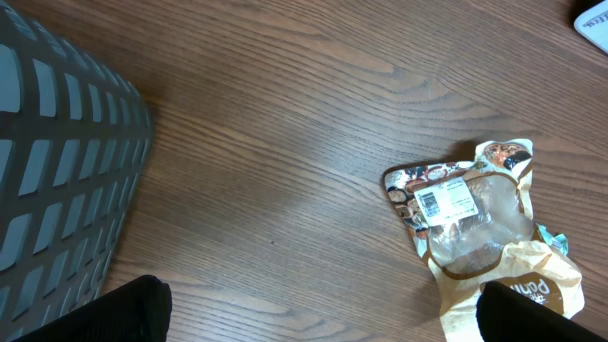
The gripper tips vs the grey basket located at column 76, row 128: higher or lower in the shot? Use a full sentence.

In the shot, the gripper tips appear lower than the grey basket located at column 76, row 128.

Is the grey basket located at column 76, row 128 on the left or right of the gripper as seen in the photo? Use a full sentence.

Horizontally, the grey basket is offset from the gripper to the left.

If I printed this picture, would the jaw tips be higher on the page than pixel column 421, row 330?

Yes.

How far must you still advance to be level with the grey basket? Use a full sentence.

Ignoring sideways offset, the grey basket is ahead of the fingertips along the approach axis by 8.7 centimeters.

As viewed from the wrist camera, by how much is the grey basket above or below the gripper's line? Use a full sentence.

In tool coordinates, the vertical delta from the gripper's pointing axis to the grey basket is 2.5 centimeters up.

